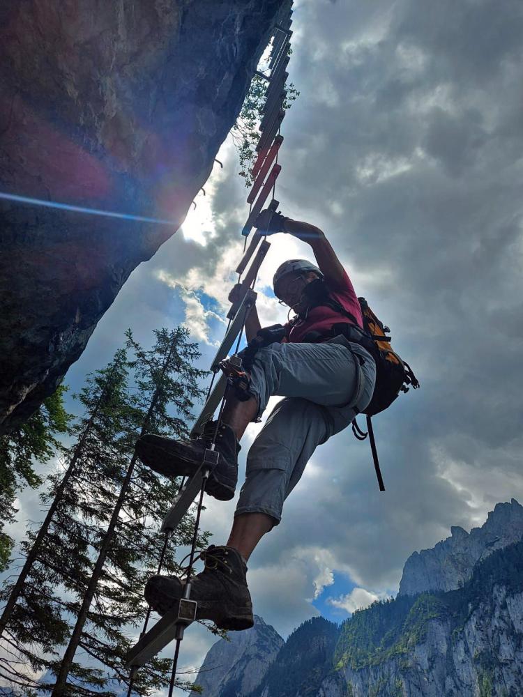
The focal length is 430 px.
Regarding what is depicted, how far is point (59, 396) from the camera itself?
14.5 meters

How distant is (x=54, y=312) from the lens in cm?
520

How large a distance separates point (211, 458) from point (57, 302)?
368 cm

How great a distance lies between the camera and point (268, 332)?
3.24 m

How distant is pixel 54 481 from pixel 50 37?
13190 millimetres

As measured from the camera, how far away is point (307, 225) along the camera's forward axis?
4391 mm

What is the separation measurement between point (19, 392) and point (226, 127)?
16.9 ft

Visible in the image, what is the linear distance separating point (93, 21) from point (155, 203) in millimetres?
2197

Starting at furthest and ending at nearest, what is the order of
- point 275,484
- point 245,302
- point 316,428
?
point 245,302, point 316,428, point 275,484

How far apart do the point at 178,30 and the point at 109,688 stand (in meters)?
15.4

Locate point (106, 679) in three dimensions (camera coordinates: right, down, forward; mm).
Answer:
(-4249, 9061, 11641)

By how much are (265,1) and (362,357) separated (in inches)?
265

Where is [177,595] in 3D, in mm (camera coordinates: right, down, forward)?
(-414, 1219, 2096)

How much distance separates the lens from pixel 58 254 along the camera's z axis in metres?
5.01

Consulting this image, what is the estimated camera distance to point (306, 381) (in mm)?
3275

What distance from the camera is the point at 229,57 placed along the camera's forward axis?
21.9 ft

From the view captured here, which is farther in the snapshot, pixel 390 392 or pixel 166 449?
pixel 390 392

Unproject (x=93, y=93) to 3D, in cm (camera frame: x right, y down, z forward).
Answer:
(-185, -280, 466)

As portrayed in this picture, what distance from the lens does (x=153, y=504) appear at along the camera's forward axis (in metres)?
13.9

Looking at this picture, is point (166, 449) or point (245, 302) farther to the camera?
point (245, 302)

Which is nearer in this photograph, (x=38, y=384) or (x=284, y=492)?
(x=284, y=492)

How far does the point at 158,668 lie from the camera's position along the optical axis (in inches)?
478

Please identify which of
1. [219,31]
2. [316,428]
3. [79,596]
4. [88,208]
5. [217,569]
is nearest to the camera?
[217,569]
